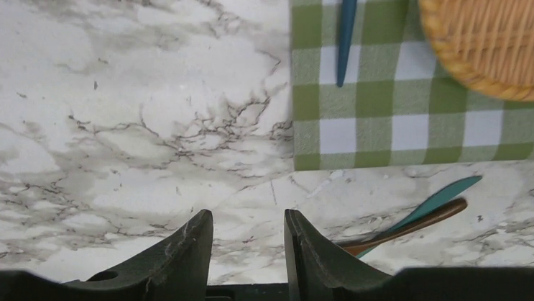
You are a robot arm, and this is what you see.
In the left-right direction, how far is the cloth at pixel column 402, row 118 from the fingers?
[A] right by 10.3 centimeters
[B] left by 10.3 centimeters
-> [A] right by 10.3 centimeters
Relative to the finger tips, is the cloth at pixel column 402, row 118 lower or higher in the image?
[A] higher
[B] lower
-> [A] higher
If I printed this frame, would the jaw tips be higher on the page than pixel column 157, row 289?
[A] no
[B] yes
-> [B] yes
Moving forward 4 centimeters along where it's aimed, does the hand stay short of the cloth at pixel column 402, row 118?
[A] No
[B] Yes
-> [B] Yes
